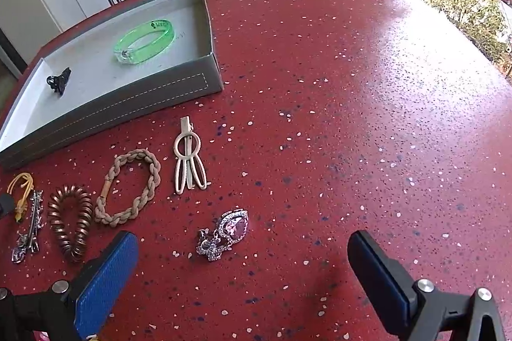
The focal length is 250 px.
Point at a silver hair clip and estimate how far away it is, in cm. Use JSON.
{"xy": [231, 228], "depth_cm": 12.4}
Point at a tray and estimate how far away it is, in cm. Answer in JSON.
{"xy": [100, 87], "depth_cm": 23.5}
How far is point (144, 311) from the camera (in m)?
0.120
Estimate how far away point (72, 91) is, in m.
0.248
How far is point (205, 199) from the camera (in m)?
0.150
